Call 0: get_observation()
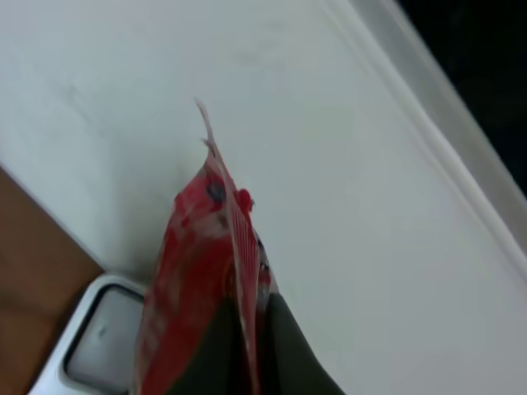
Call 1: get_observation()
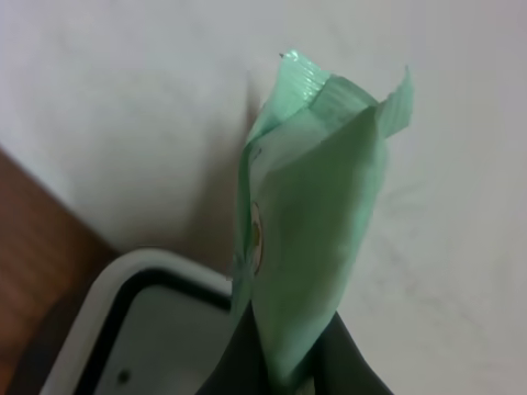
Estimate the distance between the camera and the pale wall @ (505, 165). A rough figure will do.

Looks like 14cm.

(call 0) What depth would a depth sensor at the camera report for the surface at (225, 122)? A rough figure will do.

Somewhere near 27cm.

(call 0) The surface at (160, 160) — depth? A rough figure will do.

It's roughly 31cm from the lens.

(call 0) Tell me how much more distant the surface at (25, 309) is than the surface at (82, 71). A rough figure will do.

5cm more distance.

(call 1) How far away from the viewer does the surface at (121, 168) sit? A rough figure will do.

Close to 20cm.

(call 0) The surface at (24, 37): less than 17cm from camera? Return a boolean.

false

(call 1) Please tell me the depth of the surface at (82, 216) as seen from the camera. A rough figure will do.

The camera is 23cm from the surface at (82, 216).

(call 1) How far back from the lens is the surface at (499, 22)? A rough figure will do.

12cm, roughly.

